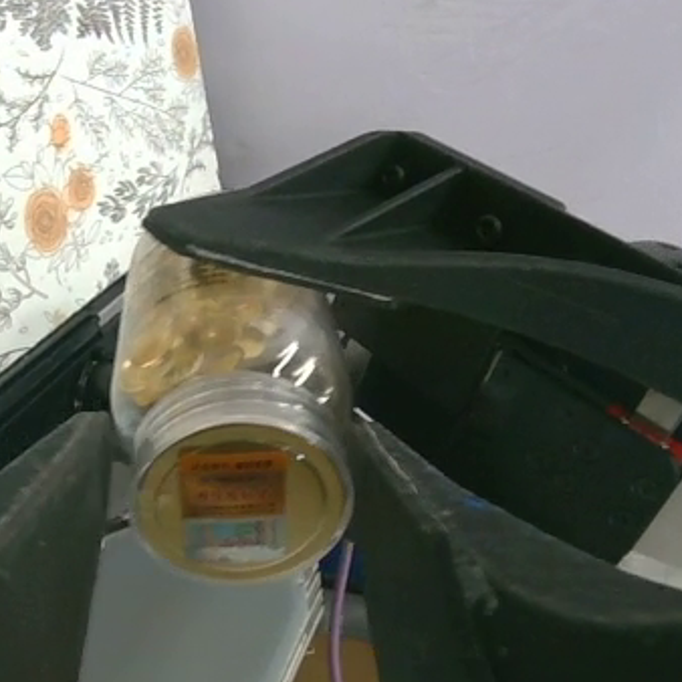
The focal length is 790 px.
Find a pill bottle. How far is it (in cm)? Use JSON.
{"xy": [231, 378], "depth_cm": 13.9}
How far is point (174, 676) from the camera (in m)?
0.67
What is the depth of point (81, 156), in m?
0.51
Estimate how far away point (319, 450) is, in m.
0.13
